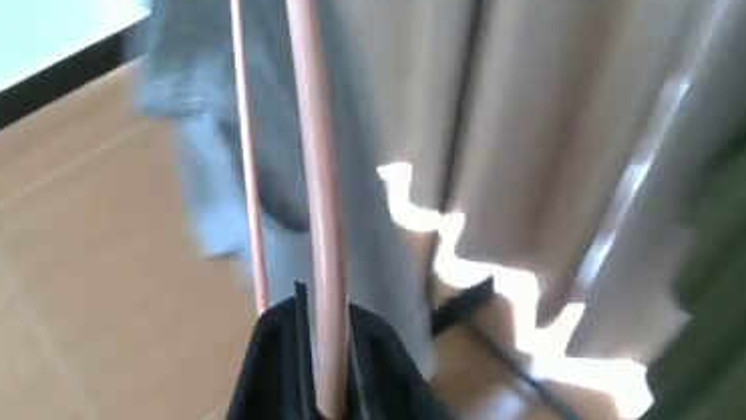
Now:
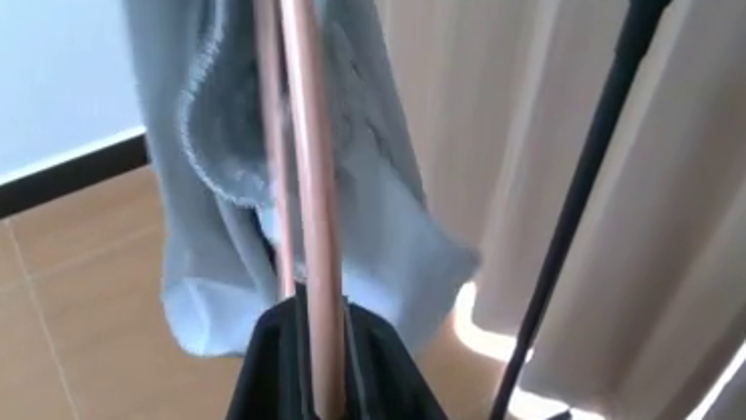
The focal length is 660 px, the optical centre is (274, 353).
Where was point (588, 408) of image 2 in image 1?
[517, 266]
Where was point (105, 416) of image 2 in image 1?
[74, 337]
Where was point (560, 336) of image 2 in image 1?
[484, 204]
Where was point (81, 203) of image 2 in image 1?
[14, 137]
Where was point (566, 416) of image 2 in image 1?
[491, 277]
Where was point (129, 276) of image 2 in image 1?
[74, 202]
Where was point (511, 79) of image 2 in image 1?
out of view
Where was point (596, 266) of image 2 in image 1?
[502, 130]
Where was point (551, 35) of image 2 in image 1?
out of view
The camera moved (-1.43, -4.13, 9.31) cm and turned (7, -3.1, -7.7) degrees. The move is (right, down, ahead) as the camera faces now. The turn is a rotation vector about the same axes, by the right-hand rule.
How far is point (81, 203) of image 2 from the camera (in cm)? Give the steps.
Match in image 1: (14, 137)
Lens distortion: small
With the camera's turn undone = (14, 137) rotated by (-7, 3.1, 7.7) degrees = (87, 198)
Disparity in x = 87 - 81 = 6 px, too small to triangulate
Estimated depth ≈ 172.2 cm
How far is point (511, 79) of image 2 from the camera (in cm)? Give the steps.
Match in image 1: out of view, so can't triangulate
Estimated depth ≈ 89.3 cm
